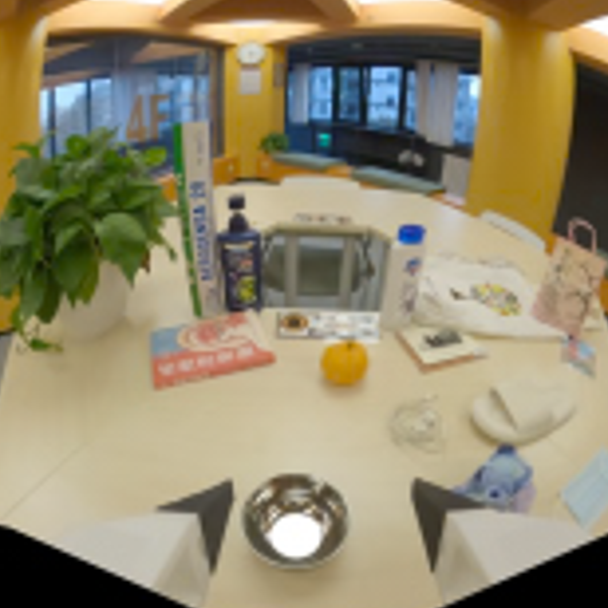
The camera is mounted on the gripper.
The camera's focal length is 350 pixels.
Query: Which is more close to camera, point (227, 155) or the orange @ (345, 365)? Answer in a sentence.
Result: Looking at point (227, 155) and the orange @ (345, 365), the camera sits closer to the orange @ (345, 365).
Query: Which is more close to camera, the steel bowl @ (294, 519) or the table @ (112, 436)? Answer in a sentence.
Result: Looking at the steel bowl @ (294, 519) and the table @ (112, 436), the camera sits closer to the steel bowl.
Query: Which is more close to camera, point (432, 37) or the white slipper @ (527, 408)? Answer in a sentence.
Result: Looking at point (432, 37) and the white slipper @ (527, 408), the camera sits closer to the white slipper @ (527, 408).
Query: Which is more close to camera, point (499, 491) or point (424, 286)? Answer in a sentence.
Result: Looking at point (499, 491) and point (424, 286), the camera sits closer to point (499, 491).
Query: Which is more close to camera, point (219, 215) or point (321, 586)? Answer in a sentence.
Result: Looking at point (219, 215) and point (321, 586), the camera sits closer to point (321, 586).
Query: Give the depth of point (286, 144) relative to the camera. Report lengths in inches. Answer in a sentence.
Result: From the viewpoint of this photo, point (286, 144) is 177.9 inches away.
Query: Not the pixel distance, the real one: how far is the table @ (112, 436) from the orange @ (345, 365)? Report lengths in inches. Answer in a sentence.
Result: Taking depth into account, the table @ (112, 436) and the orange @ (345, 365) are 14.6 inches apart.
